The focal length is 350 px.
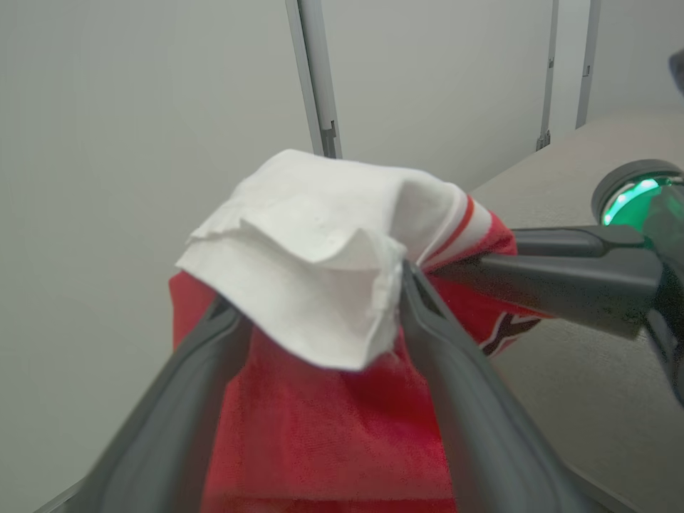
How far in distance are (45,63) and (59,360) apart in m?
0.424

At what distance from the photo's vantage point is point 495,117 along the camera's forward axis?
1143 mm

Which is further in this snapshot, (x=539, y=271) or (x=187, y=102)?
(x=187, y=102)

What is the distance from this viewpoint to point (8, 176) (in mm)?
419

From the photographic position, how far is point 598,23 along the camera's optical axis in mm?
1081

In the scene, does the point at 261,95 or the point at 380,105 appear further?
the point at 380,105

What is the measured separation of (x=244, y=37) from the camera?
0.558 meters

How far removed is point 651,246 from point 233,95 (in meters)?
0.607

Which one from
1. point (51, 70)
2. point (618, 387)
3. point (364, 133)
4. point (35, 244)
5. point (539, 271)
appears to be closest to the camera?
point (539, 271)

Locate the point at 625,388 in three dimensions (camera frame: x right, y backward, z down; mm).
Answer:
(283, -345, 132)

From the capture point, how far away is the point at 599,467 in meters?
0.395

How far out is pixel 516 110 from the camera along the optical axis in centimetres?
122.4

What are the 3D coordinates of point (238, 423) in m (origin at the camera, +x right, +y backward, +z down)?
(-0.031, -0.106, 0.051)

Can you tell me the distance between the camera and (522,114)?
4.142 feet

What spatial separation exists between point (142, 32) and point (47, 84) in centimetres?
14.3

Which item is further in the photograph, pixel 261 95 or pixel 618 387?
pixel 261 95

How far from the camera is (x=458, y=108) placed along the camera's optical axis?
0.998 meters

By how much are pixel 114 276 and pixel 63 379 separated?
18.2 cm

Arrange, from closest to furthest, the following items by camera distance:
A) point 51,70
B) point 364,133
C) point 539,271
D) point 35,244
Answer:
point 539,271 → point 51,70 → point 35,244 → point 364,133

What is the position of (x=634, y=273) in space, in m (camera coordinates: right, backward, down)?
(0.085, -0.100, 0.005)

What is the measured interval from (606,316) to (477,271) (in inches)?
1.53

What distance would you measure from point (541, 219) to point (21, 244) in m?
0.726

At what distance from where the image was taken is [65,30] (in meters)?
0.410
